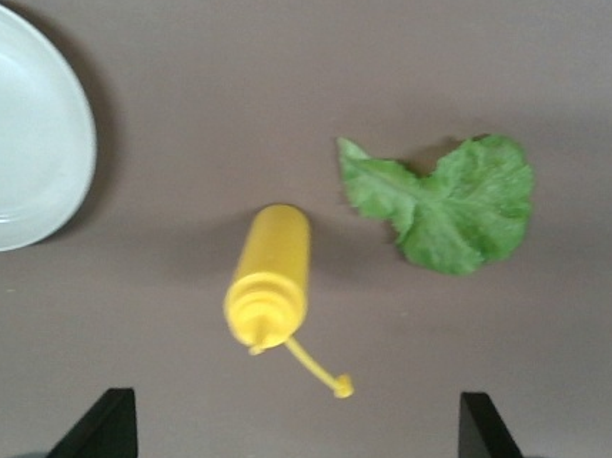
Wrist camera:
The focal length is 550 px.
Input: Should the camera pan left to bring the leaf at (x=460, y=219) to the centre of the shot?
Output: no
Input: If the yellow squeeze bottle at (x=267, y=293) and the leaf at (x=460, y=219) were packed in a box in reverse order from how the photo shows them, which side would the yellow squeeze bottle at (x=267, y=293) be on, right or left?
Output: right
